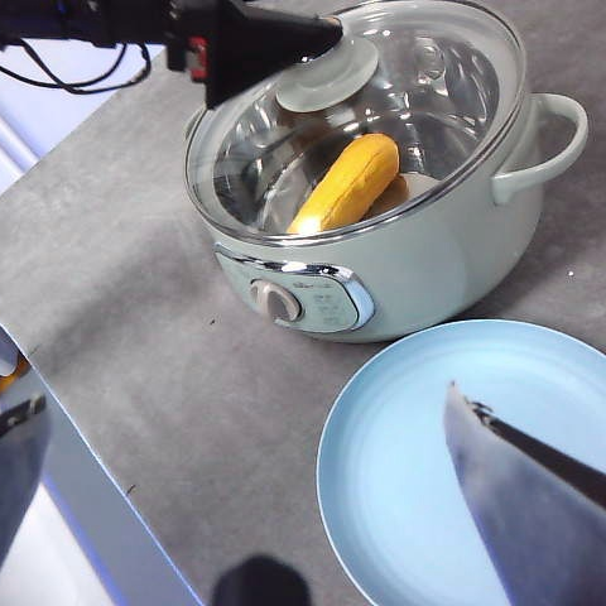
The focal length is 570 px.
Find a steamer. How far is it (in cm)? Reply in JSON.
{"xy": [445, 253], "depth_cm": 34.8}
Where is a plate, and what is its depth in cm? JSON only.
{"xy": [400, 451], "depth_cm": 37.6}
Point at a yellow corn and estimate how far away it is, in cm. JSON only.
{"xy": [350, 181], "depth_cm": 43.3}
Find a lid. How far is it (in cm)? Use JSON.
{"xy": [432, 76], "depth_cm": 44.5}
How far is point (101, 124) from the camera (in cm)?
82.9
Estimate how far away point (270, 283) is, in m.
0.376
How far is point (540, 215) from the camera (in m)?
0.442
